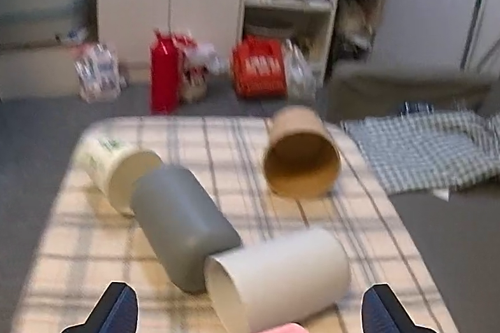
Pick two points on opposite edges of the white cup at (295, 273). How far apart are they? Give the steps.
Actual size ~ 11.9 cm
Edge pixels: (212, 306), (346, 253)
Apparent size = sqrt((346 - 212)**2 + (306 - 253)**2) = 144 px
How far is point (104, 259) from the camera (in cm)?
35.2
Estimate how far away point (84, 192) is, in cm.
42.4
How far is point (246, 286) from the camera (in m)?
0.266
